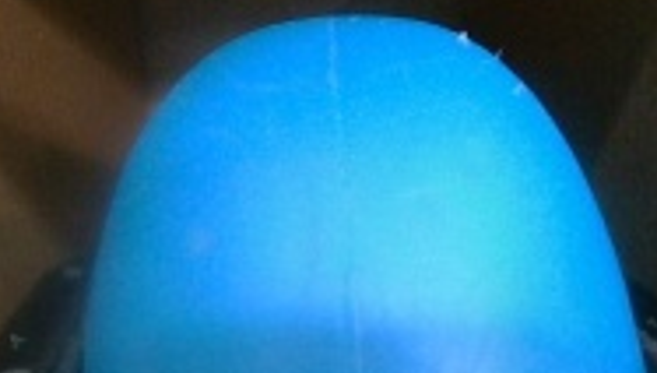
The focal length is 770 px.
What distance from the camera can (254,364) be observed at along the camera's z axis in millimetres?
68

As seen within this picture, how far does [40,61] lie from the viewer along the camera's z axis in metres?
0.14

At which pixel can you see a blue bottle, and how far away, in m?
[363,346], 0.067 m

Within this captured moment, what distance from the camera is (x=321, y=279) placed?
0.229ft

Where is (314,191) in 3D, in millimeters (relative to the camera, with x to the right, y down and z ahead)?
(-2, 1, 73)

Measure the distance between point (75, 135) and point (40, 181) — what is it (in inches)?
0.92

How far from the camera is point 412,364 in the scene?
0.07 metres

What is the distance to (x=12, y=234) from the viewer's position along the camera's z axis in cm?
11.0

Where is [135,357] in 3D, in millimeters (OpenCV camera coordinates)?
(-19, 16, 71)

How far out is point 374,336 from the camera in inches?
2.67

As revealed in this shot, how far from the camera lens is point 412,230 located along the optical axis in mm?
72

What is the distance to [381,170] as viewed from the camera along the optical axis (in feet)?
0.24

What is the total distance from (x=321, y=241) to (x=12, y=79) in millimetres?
82
